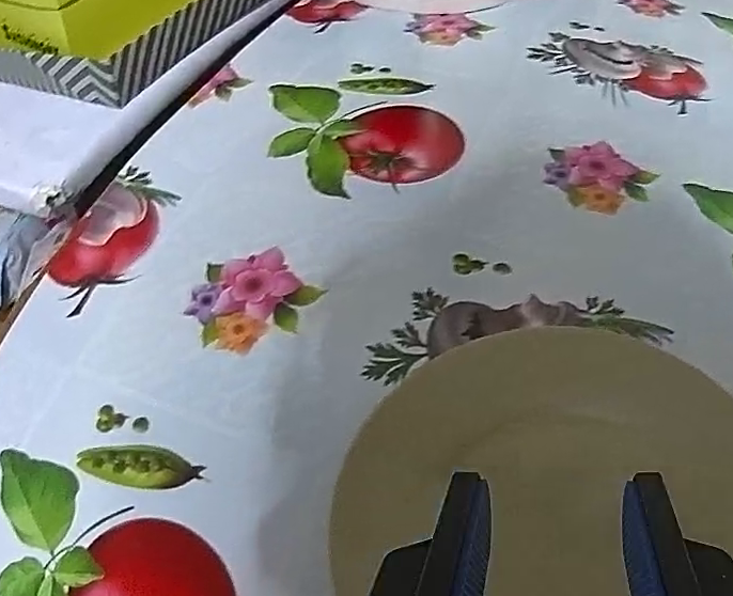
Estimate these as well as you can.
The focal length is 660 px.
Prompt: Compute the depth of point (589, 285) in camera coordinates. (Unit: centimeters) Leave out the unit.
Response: 27.2

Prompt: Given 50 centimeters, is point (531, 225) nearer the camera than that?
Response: Yes

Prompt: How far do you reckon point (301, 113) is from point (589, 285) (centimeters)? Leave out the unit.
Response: 19.0

